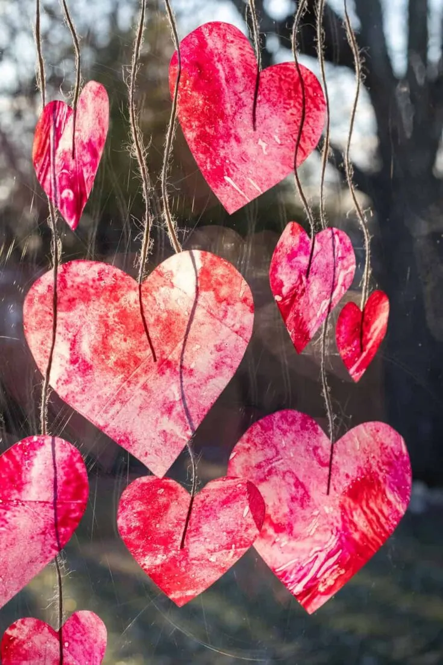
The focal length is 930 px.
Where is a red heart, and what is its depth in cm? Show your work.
Position in the image: (125, 354)
Opposite edges: (31, 350), (246, 342)
Size in pixels = sqrt((246 - 31)**2 + (350 - 342)**2) = 215 px
Physical size ~ 10.5 cm
Distance from the camera = focal length * physical size / size in pixels = 930 * 10.5 / 215 = 45.4 cm
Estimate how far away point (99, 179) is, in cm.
46.1
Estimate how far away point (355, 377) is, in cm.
49.6
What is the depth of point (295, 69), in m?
0.476
